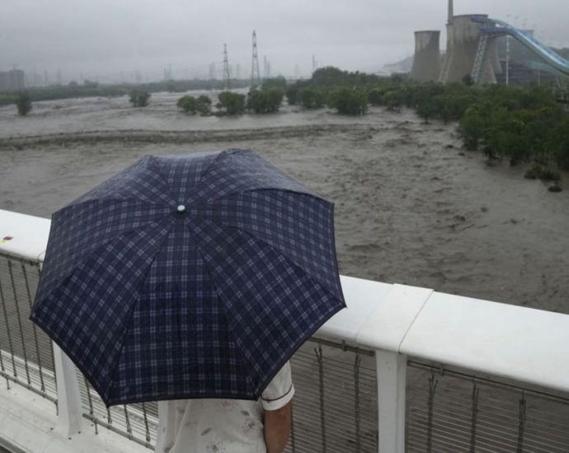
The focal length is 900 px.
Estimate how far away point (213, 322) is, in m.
2.687
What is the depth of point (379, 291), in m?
3.081
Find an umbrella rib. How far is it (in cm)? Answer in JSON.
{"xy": [132, 311], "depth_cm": 271.5}
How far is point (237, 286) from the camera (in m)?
2.699
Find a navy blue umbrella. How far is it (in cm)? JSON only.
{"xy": [189, 278], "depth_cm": 271.3}
